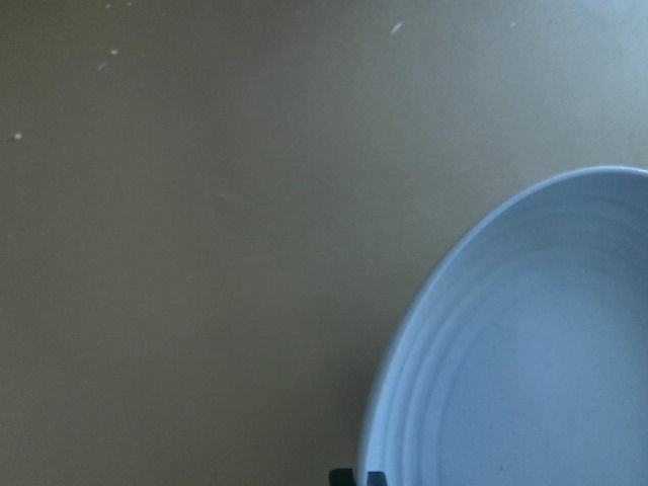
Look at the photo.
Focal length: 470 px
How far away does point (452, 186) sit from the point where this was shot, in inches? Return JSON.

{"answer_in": 9.2}

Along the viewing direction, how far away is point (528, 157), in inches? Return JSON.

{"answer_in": 9.9}

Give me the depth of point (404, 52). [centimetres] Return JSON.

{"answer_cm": 23.1}

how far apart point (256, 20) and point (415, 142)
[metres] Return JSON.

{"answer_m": 0.091}

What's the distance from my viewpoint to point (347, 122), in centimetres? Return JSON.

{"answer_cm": 21.7}

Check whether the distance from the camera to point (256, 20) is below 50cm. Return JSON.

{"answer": true}

